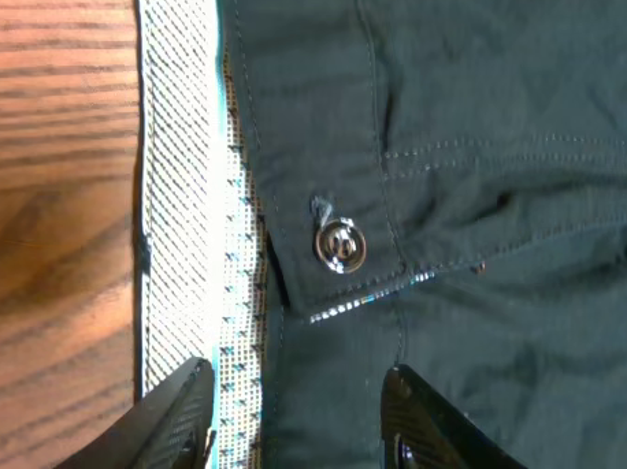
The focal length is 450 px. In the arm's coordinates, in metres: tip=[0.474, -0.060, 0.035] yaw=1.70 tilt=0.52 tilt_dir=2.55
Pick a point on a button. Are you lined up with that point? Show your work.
Button: at (341, 244)
Where the gripper would land: (252, 328)
Gap right in the picture ~ 0.025 m
Gap up in the picture ~ 0.025 m
Picture right, in the arm's axes = (cos(yaw), sin(yaw)) = (cos(1.70), sin(1.70)) = (-0.129, 0.992)
Picture up, in the arm's axes = (-sin(yaw), cos(yaw)) = (-0.992, -0.129)
Move = gap right * picture right + gap up * picture up = 0.025 * (-0.129, 0.992) + 0.025 * (-0.992, -0.129) = (-0.028, 0.022) m
Goal = tip + move = (0.474, -0.060) + (-0.028, 0.022) = (0.446, -0.038) m
Distance to move = sqrt((-0.028)**2 + 0.022**2) = 0.036 m
Lined up (within 0.02 m)? 0.036 >= 0.02, so no
